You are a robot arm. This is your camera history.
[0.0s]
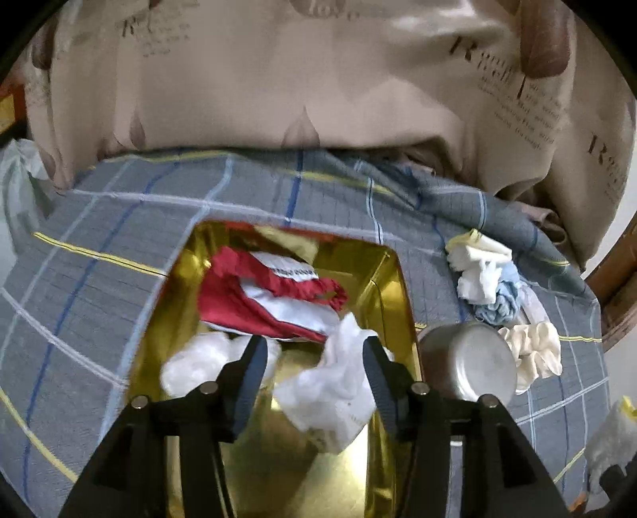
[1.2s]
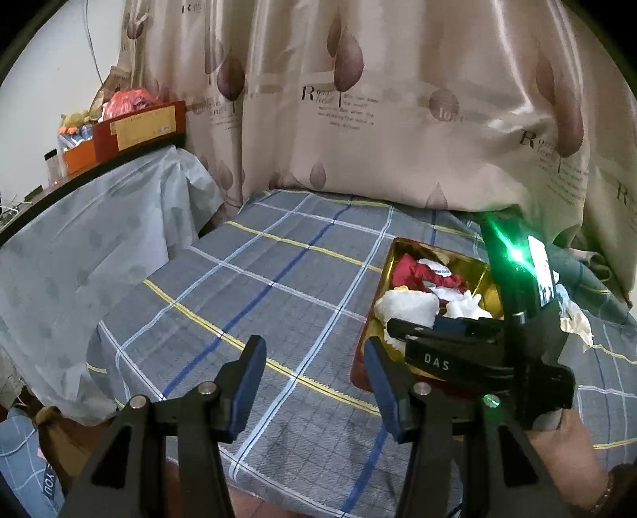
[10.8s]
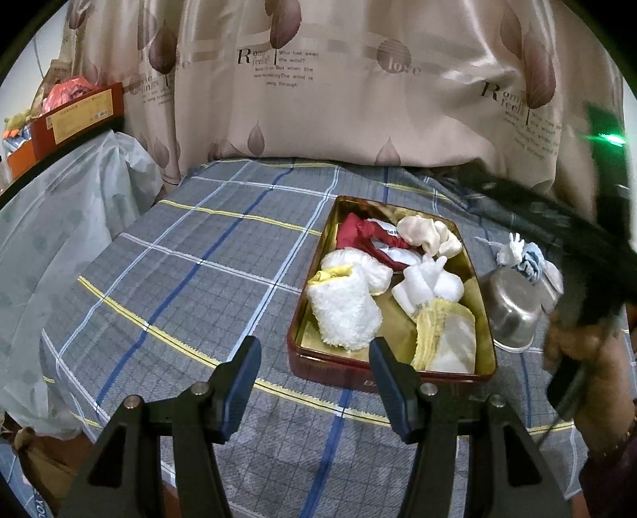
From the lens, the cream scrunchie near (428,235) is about 26.4cm away.
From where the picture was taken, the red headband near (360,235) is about 27.3cm away.
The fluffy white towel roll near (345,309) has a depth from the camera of 20.1cm.
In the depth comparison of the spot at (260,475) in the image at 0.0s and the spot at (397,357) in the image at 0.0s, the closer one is the spot at (260,475) in the image at 0.0s.
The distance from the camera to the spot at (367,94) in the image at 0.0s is 25.7cm.
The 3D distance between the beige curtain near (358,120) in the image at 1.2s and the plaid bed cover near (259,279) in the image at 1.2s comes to 36.3cm.
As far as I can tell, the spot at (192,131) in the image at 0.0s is 28.2cm from the camera.
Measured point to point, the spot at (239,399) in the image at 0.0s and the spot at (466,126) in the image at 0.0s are 40.7cm apart.
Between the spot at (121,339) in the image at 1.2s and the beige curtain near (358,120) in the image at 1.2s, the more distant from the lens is the beige curtain near (358,120) in the image at 1.2s.
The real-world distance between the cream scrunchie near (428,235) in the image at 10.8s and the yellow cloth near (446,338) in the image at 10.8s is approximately 13.4cm.
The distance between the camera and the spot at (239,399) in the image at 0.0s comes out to 7.5cm.
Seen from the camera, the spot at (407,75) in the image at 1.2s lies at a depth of 33.6cm.
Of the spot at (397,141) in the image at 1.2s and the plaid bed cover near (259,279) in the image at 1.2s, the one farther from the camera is the spot at (397,141) in the image at 1.2s.
